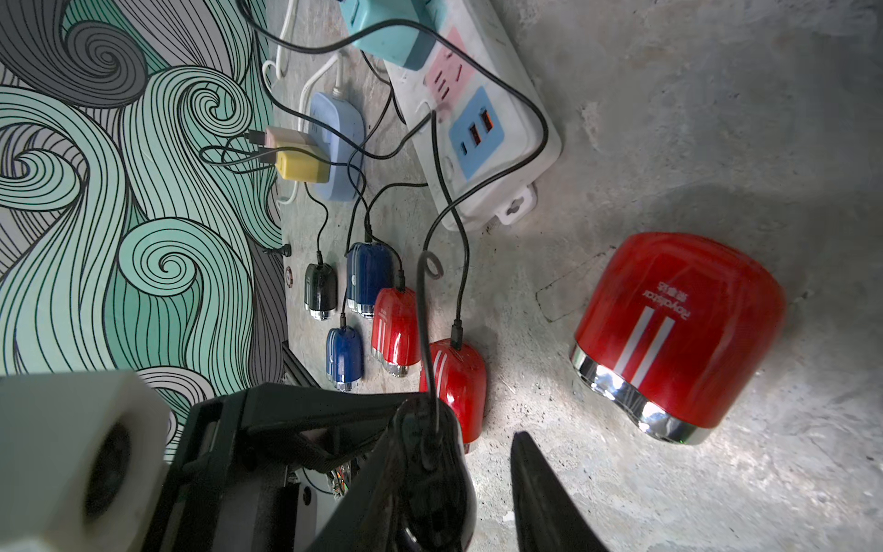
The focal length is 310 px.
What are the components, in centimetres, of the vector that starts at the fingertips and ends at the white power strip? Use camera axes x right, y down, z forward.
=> [1.5, -11.6, 7.3]
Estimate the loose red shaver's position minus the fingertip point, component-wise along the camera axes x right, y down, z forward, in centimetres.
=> [7.8, -3.1, 1.1]
